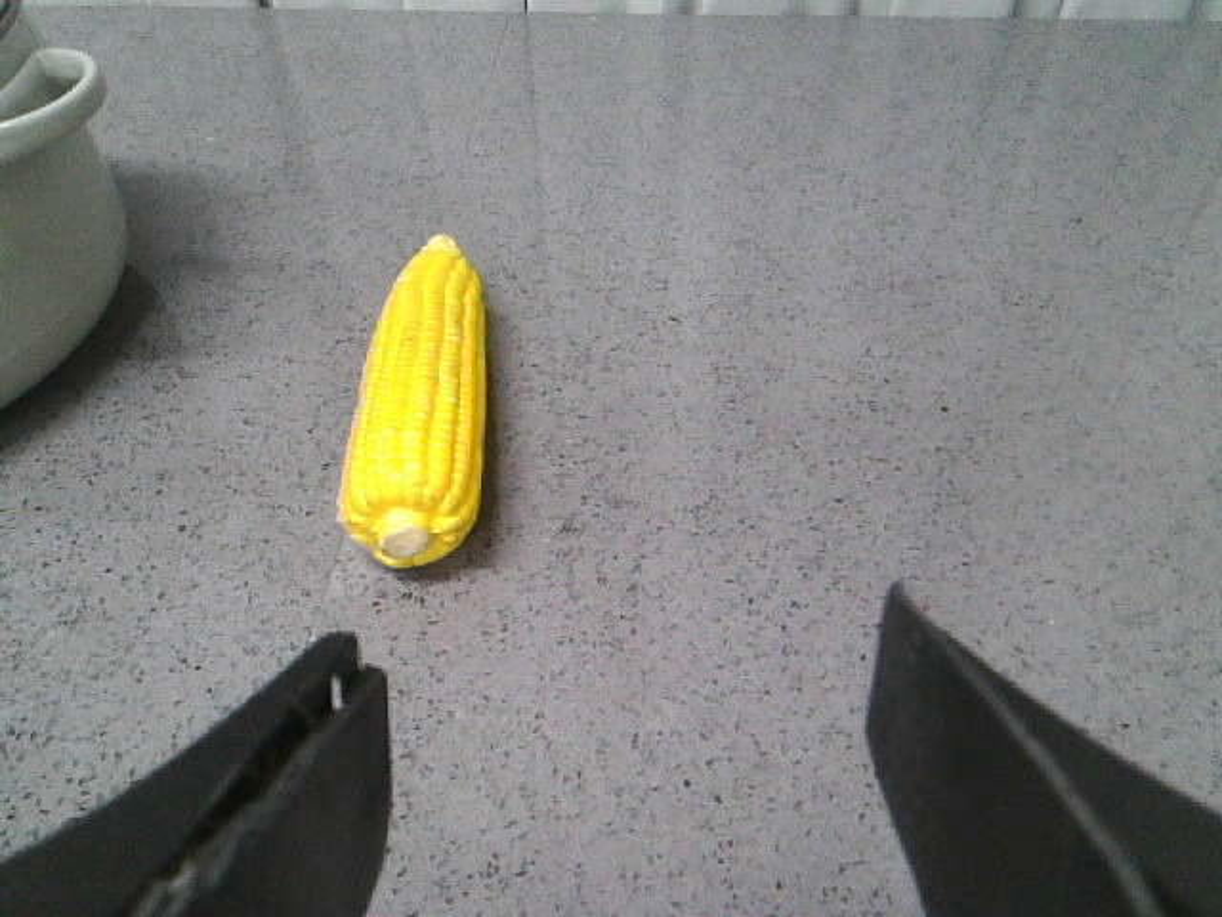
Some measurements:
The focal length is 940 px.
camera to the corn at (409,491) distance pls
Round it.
around 31 cm
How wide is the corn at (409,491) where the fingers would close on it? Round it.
around 5 cm
